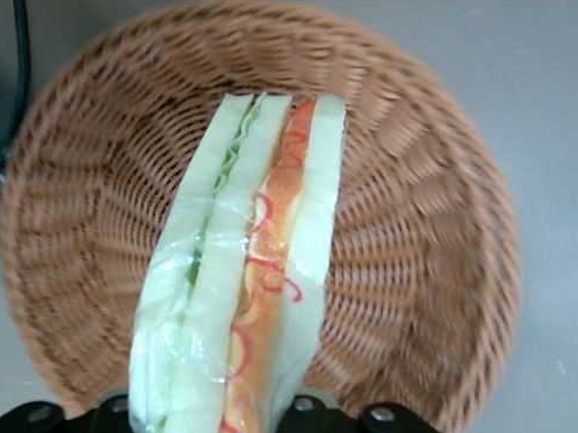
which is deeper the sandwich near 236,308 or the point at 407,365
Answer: point at 407,365
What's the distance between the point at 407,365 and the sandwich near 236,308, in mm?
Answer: 198
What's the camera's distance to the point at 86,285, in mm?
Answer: 305
